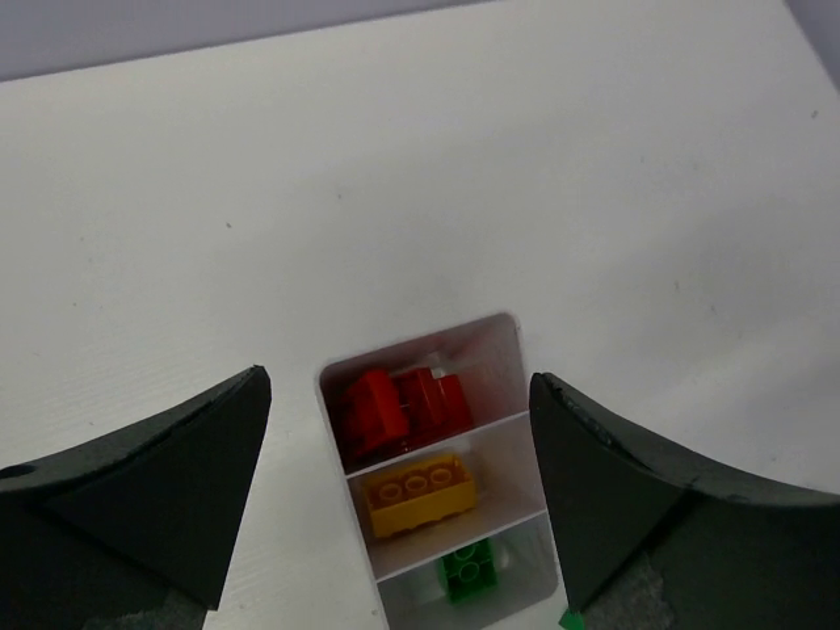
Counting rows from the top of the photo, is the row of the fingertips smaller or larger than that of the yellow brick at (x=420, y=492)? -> The row number is smaller for the fingertips.
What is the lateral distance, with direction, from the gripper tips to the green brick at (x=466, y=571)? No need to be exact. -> Should be 3 centimetres to the right.
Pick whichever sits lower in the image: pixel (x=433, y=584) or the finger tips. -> Pixel (x=433, y=584) is lower in the image.
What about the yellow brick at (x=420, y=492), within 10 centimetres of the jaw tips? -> nope
